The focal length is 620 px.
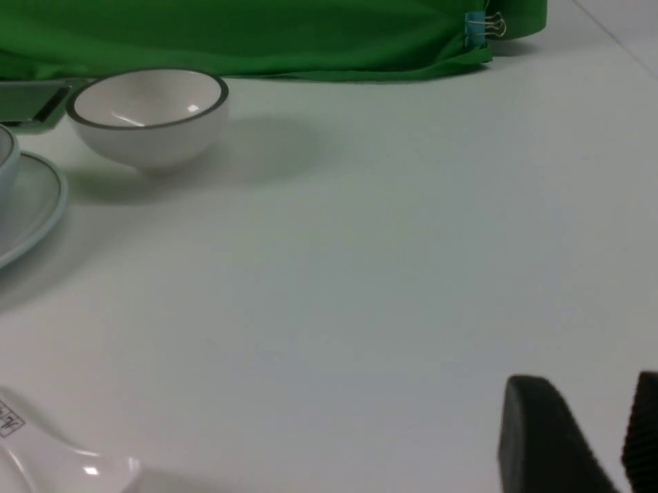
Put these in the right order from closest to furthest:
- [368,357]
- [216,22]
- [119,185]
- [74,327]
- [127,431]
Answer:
[127,431]
[368,357]
[74,327]
[119,185]
[216,22]

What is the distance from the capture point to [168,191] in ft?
1.515

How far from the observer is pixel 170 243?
0.407m

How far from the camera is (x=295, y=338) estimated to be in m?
0.330

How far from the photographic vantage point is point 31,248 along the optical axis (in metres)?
0.409

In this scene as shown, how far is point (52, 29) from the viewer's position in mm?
622

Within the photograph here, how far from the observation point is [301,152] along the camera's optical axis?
50.5 centimetres

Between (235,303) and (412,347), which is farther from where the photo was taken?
(235,303)

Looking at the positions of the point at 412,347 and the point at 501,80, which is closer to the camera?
the point at 412,347

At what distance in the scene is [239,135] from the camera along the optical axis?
0.535m

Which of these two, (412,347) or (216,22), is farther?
(216,22)

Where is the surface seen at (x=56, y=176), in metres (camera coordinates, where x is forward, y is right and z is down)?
(0.445, -0.188, -0.048)

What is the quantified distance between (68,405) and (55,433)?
1.6 cm

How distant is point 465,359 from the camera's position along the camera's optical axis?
312 mm

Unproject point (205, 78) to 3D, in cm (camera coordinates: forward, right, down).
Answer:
(49.0, -9.4, -13.0)

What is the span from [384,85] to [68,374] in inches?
16.26

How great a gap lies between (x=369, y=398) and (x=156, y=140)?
237 millimetres

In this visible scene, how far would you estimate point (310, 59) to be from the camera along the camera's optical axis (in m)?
0.624

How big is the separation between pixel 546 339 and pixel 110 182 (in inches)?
13.01

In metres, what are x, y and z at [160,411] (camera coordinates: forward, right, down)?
(0.295, -0.078, 0.077)

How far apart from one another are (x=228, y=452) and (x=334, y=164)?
0.267 m

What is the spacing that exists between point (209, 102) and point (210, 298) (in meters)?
0.184

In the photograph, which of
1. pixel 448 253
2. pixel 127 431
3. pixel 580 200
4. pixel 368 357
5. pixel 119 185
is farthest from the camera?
pixel 119 185
